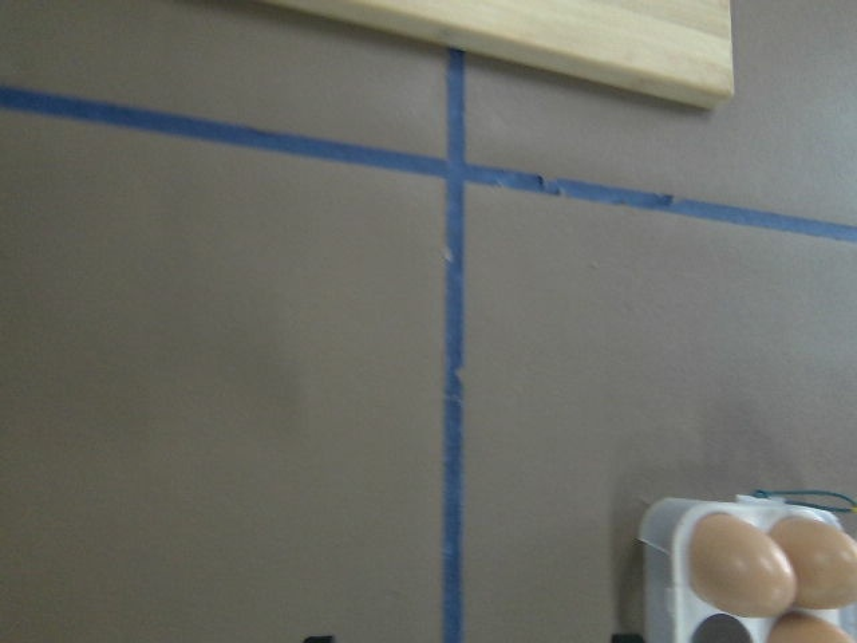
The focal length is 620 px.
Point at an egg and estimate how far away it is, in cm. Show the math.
Location: (742, 572)
Edges: (720, 609), (760, 530)
Apparent size = √((760 − 720)² + (609 − 530)²) = 89 px
Real size ≈ 4.1 cm
Distance from the camera = focal length × real size / apparent size = 620 × 4.1 / 89 = 28.6 cm
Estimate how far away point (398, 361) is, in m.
0.301
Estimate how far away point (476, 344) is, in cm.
31.3
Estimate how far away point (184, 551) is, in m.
0.264
